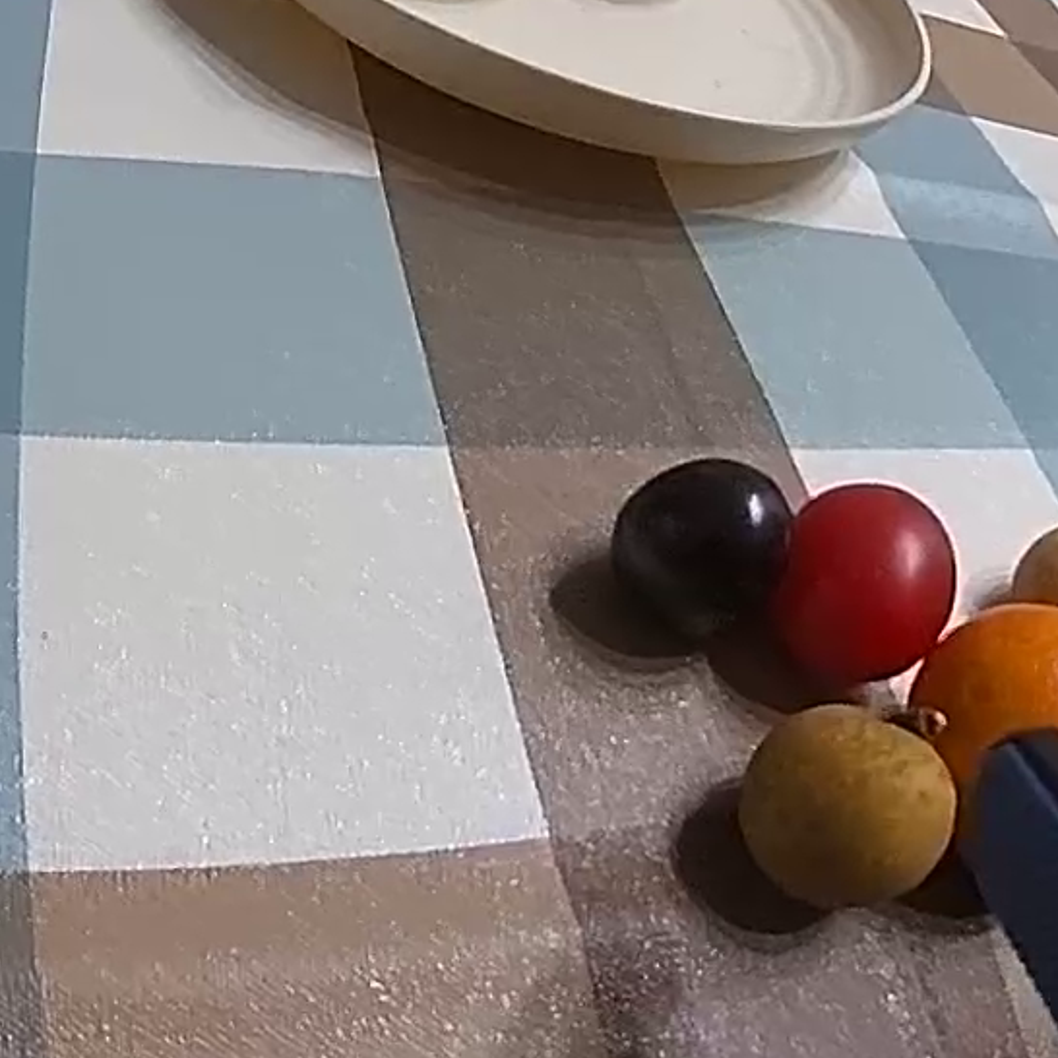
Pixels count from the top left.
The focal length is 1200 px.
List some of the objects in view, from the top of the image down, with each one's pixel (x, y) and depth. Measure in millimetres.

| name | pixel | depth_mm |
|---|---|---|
| black round fruit | [702, 545] | 160 |
| red round fruit | [867, 588] | 161 |
| brown round fruit | [841, 805] | 136 |

